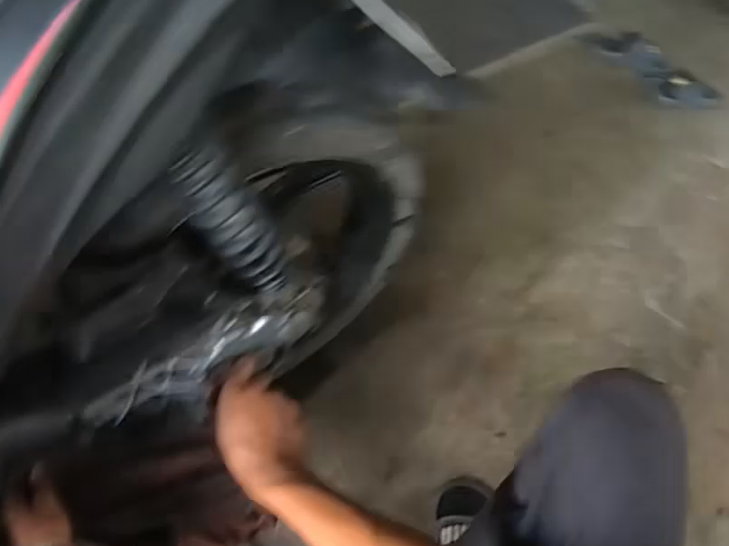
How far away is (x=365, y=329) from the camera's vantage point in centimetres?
92.5

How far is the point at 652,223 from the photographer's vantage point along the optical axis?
1.032 meters

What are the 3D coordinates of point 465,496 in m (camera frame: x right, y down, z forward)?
(0.136, 0.308, 0.716)

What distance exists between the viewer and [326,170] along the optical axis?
0.665 metres

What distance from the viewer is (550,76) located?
3.876 feet

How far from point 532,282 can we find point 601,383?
0.575 metres

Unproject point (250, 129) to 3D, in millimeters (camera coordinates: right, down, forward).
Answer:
(-94, -117, 437)

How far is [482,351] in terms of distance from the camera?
2.930ft

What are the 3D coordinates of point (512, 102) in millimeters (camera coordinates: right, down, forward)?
(307, -367, 1113)

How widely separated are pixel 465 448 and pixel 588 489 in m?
0.483

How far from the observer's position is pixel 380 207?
0.713 meters

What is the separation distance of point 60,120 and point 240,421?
364mm

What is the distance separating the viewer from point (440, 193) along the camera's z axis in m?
1.018

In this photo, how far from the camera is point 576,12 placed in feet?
4.737

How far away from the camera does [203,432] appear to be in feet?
1.871
